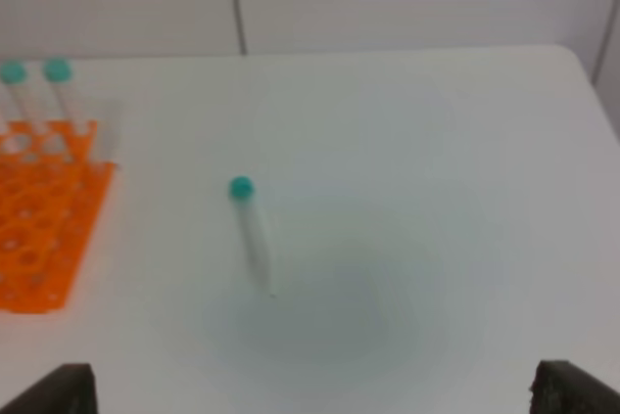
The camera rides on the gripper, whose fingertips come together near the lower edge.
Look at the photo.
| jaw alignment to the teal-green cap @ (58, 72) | 173 millimetres to the left / 10 millimetres up. |
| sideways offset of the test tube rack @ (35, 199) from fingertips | 188 millimetres to the left. |
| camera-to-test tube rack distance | 474 millimetres. |
